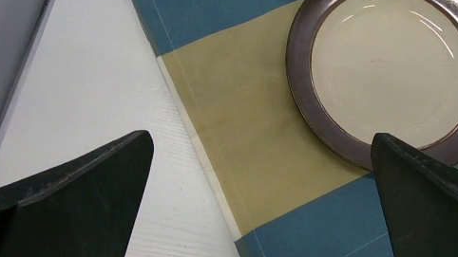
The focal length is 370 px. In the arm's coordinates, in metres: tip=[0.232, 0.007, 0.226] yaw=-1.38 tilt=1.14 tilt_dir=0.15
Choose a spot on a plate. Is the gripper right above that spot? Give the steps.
Plate: at (303, 53)
Where the gripper would land: (251, 170)
Offset right in the image ≈ 0.049 m
Offset up in the image ≈ 0.114 m
Image right, in the arm's axes = (cos(yaw), sin(yaw)) = (cos(-1.38), sin(-1.38)) = (0.190, -0.982)
Image up, in the arm's axes = (-sin(yaw), cos(yaw)) = (0.982, 0.190)
Move = offset right × image right + offset up × image up = 0.049 × (0.190, -0.982) + 0.114 × (0.982, 0.190) = (0.121, -0.026) m
New position = tip + move = (0.232, 0.007) + (0.121, -0.026) = (0.353, -0.019) m
Distance to move = √(0.121² + (-0.026)²) = 0.124 m
Lined up (within 0.02 m)? 0.124 ≥ 0.02, so no
